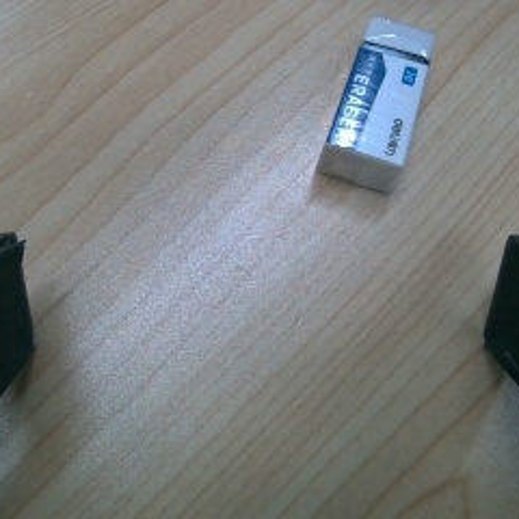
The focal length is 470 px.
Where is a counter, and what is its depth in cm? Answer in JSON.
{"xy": [96, 130], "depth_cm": 11.6}
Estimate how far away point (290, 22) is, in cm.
13.1
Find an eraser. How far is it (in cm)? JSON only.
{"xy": [375, 102], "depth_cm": 10.6}
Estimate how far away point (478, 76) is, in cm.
12.4
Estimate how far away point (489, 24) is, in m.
0.132
